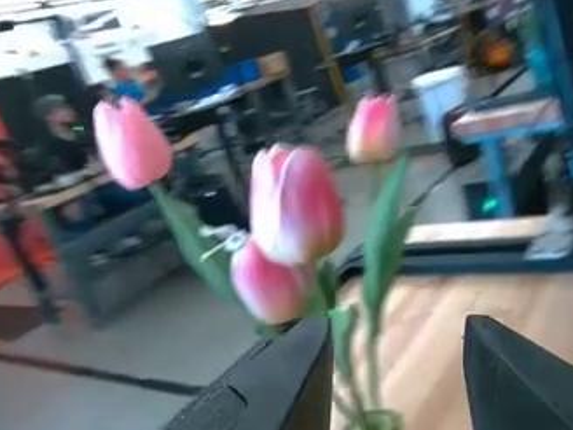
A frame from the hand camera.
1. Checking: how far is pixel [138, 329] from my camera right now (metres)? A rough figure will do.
~3.4 metres
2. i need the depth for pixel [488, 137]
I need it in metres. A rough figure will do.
~1.8 metres
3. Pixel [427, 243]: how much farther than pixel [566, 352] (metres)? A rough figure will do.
~0.3 metres
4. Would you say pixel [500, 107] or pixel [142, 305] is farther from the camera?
Pixel [142, 305]
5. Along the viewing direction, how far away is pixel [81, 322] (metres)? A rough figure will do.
~3.8 metres
